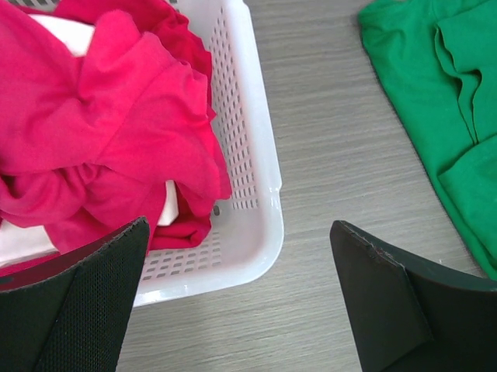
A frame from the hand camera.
Question: Which vertical direction in the image is the green cloth seen at (x=432, y=48) from the white slatted plastic basket seen at (x=242, y=247)? Answer up or down.
Options: up | down
Answer: up

Question: Suppose the gripper doesn't move. Would the green cloth seen at (x=432, y=48) need to move left to come in line with it?
Options: No | Yes
Answer: Yes

Question: Relative to the white slatted plastic basket seen at (x=242, y=247), which way is the green cloth seen at (x=432, y=48) in the photo: right or left?
Options: right | left
Answer: right

Question: After a forward step of 0.022m, would the gripper's fingertips sit beyond the white slatted plastic basket seen at (x=242, y=247)?
Options: Yes | No
Answer: No

